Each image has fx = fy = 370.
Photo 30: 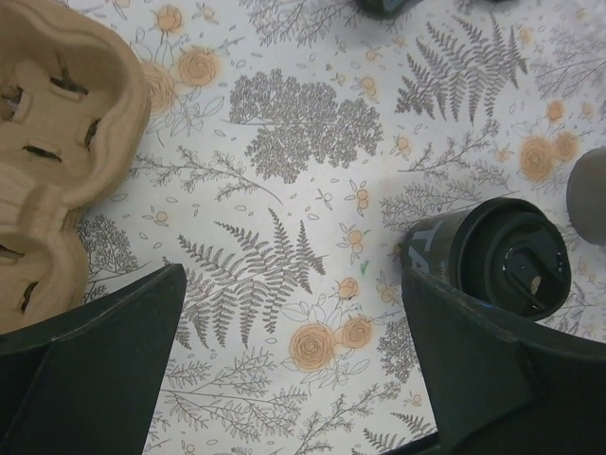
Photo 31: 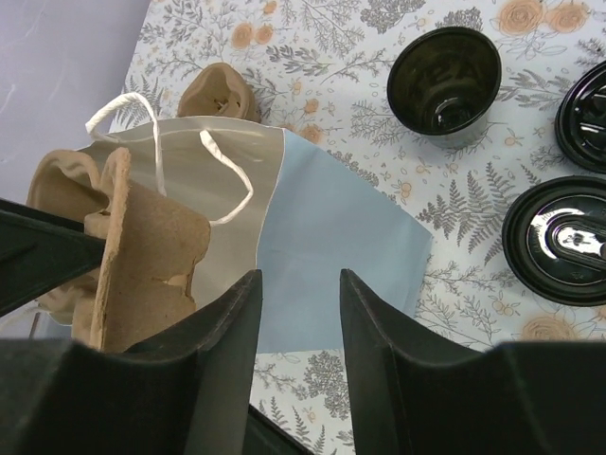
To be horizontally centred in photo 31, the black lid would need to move left.
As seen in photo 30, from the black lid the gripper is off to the left.
